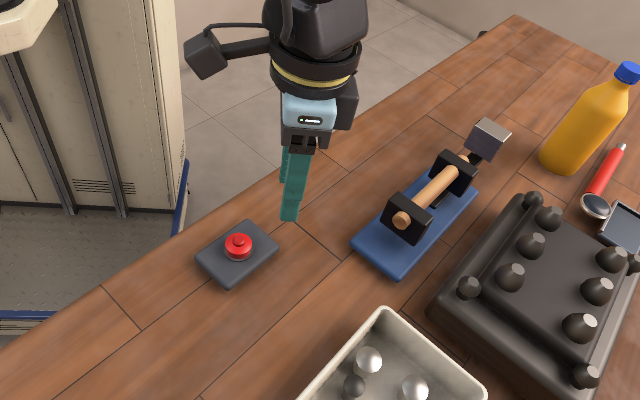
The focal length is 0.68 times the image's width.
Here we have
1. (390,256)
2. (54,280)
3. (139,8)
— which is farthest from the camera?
(54,280)

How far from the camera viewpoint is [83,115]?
1039 mm

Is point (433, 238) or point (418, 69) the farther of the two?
point (418, 69)

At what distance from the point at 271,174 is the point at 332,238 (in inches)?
5.24

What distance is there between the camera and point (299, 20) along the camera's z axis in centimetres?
28.4

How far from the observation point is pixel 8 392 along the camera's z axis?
15.62 inches

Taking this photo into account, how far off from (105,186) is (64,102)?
28.8cm

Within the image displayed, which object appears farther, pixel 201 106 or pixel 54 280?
pixel 201 106

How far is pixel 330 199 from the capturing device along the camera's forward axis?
612 millimetres

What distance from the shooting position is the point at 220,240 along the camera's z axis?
517 mm

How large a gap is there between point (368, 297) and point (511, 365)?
16.5 centimetres

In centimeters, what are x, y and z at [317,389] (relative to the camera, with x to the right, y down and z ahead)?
(-0.2, 18.5, 43.2)

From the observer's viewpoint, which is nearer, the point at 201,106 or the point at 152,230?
the point at 152,230

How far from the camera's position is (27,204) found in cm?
127.7

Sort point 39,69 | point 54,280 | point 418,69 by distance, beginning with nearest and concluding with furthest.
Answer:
point 39,69 < point 54,280 < point 418,69

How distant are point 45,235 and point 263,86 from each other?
1198 millimetres

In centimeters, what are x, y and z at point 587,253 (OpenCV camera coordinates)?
(32.0, 6.4, 52.7)

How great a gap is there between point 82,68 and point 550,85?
3.198ft

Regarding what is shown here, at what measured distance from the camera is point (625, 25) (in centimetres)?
223.1

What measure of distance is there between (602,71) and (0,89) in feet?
4.425

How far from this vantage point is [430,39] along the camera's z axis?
2.709 metres

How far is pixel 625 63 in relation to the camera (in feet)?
2.013

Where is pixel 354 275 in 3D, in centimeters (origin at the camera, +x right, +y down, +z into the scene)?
(4.2, 9.2, 53.9)
